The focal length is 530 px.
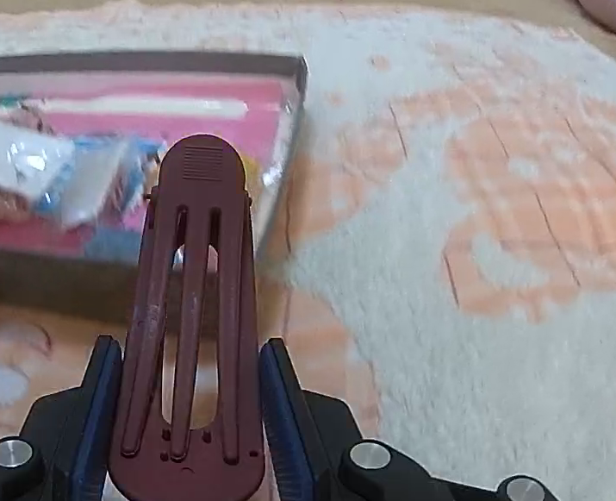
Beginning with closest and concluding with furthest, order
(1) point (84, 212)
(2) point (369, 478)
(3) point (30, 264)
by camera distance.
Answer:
(2) point (369, 478), (3) point (30, 264), (1) point (84, 212)

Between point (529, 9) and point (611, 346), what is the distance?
2.269ft

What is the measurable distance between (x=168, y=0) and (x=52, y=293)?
550mm

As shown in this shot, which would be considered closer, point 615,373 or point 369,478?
point 369,478

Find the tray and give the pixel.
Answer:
[23, 252]

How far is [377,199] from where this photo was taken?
0.928 ft

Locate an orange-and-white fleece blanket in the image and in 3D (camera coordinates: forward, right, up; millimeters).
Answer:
(540, 260), at (249, 119, -6)

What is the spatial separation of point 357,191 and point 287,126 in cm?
8.7

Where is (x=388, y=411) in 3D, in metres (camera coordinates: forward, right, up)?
(0.179, 0.030, -0.056)

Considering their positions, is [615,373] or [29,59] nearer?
[615,373]

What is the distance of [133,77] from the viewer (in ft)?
1.210

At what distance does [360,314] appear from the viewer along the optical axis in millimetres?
218

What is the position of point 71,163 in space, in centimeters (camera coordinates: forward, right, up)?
(25.0, -12.0, 4.5)

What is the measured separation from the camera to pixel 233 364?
0.108 metres

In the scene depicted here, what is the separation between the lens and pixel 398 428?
174 millimetres

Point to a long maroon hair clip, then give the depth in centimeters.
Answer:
(191, 295), 12.0 centimeters

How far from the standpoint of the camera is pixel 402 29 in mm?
530

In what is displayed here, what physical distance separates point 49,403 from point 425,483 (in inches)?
2.57

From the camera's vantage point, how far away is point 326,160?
1.021 feet

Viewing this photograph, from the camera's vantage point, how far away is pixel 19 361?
18.7cm
